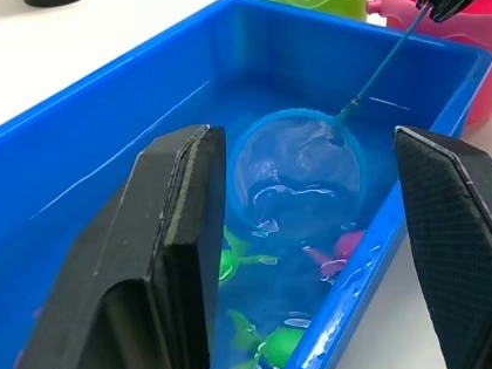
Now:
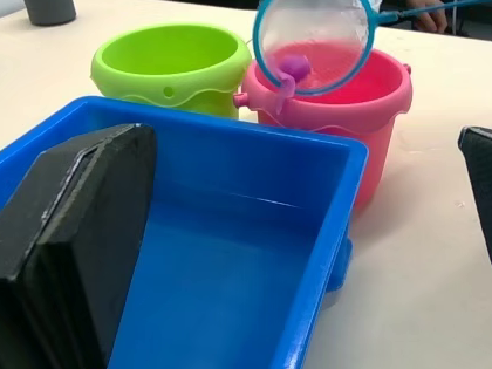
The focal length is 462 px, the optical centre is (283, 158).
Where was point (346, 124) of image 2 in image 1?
[475, 35]
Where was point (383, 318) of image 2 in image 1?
hidden
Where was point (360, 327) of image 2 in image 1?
hidden
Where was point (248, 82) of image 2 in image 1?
out of view
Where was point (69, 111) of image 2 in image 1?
[217, 5]
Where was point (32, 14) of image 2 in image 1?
out of view
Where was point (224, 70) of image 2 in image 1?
out of view
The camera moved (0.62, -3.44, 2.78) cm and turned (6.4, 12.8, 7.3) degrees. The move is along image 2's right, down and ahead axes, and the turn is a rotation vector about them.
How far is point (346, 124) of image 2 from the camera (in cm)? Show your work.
Match in image 1: (475, 35)
Lens distortion: small
Without the rotation = (475, 35) rotated by (-6.4, -12.8, -7.3) degrees = (347, 79)
Shift in y = 79 - 124 = -45 px
Pixels from centre = 79 - 158 = -79 px
Depth = (focal length * move down - pixels from centre * move ahead) / shift = (462 * (-3.44) - (-79) * 2.78) / (-45) = (-1589.28 - (-219.62)) / (-45) = -1369.66 / (-45) = 30.4 cm
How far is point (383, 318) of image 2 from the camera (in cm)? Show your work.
Match in image 1: hidden, so can't triangulate
Depth by eye ~ 25.9 cm
